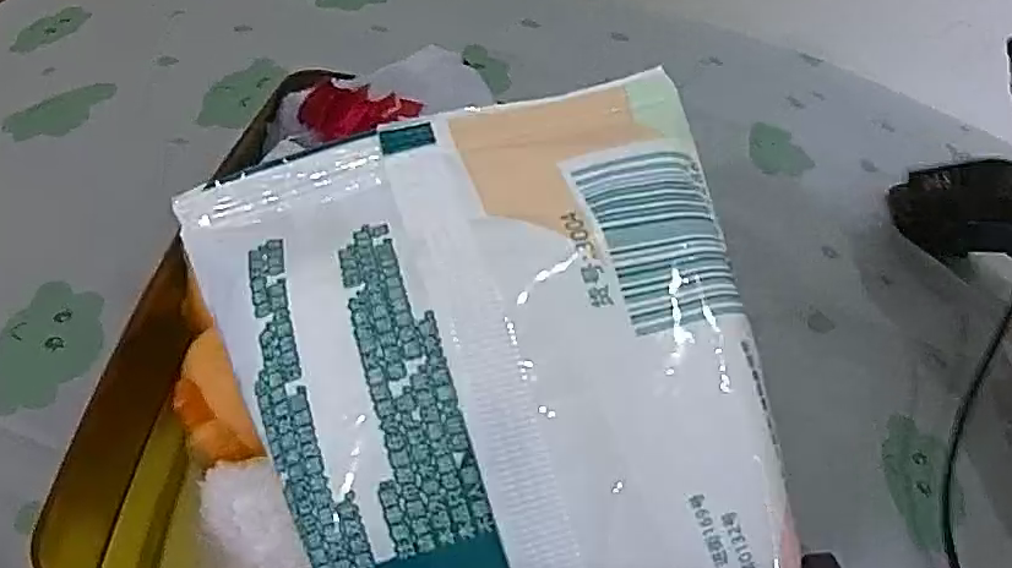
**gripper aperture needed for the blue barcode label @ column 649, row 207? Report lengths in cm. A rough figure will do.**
The width of the blue barcode label @ column 649, row 207 is 2 cm.

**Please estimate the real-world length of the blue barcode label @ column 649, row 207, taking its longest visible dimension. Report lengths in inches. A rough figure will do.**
A ruler laid along the blue barcode label @ column 649, row 207 would read about 1 in.

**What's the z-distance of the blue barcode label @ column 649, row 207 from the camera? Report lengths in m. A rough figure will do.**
The blue barcode label @ column 649, row 207 has a depth from the camera of 0.11 m.

